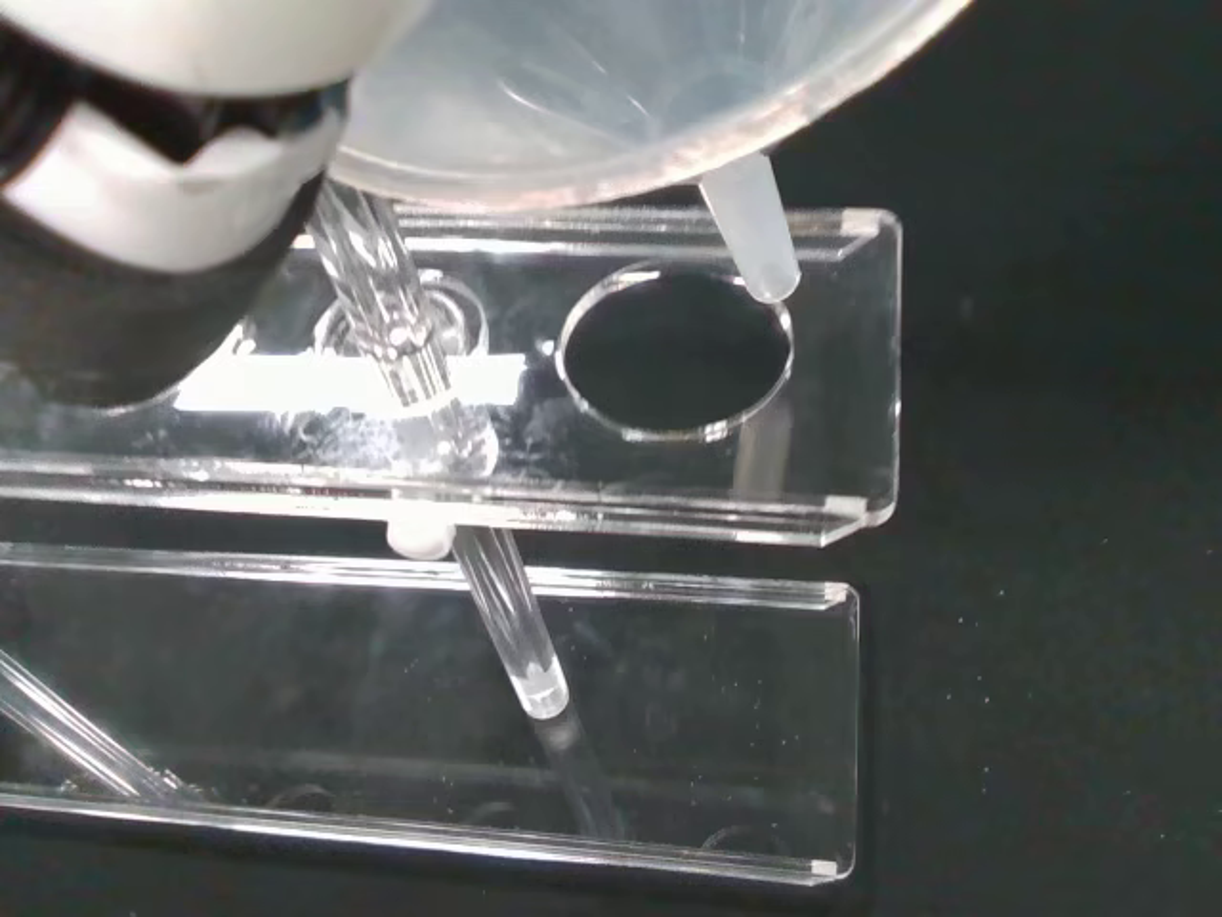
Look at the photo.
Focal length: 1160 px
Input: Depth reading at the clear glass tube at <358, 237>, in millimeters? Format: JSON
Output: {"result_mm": 220}
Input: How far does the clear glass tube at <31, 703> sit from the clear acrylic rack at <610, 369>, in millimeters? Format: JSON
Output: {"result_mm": 288}
